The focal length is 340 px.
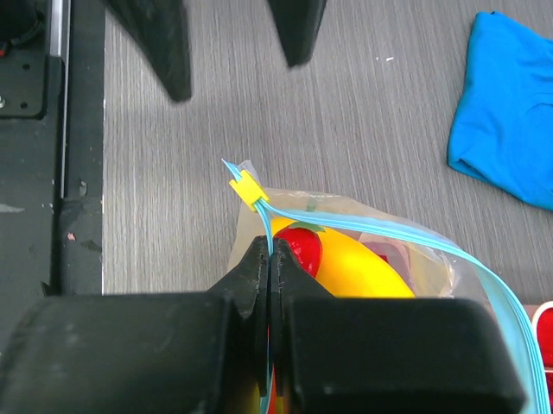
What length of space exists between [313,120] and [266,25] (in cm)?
12.8

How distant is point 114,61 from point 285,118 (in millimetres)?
188

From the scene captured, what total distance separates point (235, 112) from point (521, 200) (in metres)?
0.361

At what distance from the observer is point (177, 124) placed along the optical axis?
35.0 centimetres

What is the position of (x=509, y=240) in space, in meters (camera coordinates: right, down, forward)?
(0.282, 0.041, 0.408)

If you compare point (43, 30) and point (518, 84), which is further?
point (518, 84)

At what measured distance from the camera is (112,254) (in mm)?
313

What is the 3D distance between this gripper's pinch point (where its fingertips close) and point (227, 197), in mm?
204

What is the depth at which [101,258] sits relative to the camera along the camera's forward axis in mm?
312

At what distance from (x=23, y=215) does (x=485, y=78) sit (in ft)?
1.761

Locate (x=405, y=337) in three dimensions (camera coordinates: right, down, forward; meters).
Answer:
(0.012, 0.012, 0.032)

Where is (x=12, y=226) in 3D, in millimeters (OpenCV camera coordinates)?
(-237, 18, 298)

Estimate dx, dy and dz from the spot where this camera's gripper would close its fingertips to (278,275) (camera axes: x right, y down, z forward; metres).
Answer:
(0.003, 0.002, -0.050)

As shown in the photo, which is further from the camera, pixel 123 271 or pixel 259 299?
pixel 123 271

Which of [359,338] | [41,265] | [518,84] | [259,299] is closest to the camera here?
[359,338]

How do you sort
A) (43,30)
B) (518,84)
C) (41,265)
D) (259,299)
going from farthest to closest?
(518,84) → (43,30) → (41,265) → (259,299)

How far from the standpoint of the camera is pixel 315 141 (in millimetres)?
379

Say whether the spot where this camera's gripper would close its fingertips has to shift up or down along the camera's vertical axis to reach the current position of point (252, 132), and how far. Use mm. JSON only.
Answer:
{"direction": "up", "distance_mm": 98}

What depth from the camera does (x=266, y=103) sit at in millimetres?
376

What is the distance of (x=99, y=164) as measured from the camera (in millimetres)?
335

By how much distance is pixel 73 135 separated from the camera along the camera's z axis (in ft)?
1.107

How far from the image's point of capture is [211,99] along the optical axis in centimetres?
36.3

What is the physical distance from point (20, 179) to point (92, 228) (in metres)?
0.075

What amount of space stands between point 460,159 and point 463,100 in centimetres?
8.3

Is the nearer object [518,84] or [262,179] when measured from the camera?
[262,179]

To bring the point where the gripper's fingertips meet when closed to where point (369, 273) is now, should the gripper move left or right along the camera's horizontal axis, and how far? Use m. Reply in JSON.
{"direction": "right", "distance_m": 0.051}

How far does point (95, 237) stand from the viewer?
0.326 meters
